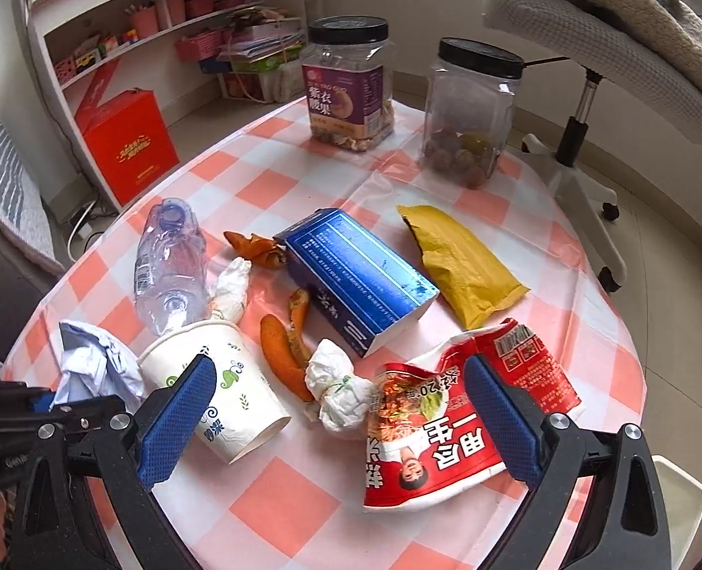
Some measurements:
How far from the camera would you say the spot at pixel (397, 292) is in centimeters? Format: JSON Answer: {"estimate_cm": 20.5}
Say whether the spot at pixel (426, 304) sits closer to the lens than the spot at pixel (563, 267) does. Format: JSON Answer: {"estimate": true}
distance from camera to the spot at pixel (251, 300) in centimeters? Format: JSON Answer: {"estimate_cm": 24.8}
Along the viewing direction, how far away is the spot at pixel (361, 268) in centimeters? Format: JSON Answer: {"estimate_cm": 21.7}
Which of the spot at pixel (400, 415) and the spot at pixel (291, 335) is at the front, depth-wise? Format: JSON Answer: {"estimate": "spot at pixel (400, 415)"}
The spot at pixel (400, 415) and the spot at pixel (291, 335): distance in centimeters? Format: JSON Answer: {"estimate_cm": 10.7}
